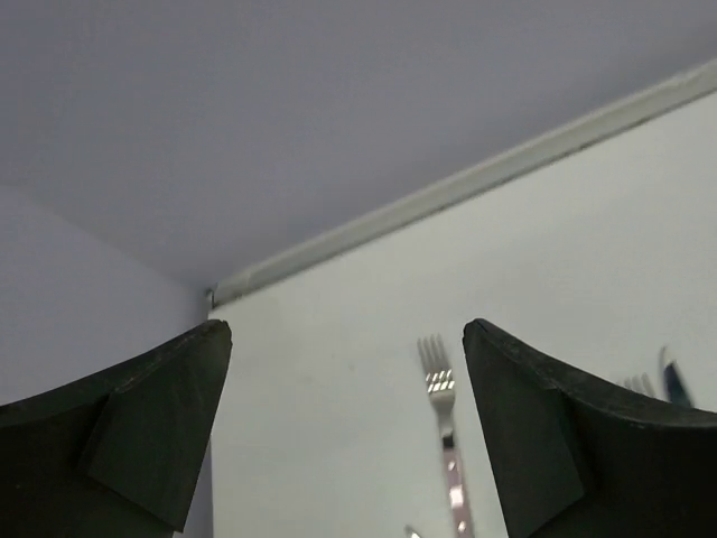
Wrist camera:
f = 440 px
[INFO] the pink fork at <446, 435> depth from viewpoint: 39.6cm.
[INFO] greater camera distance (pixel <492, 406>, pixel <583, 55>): Pixel <583, 55>.
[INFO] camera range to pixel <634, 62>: 43.5cm.
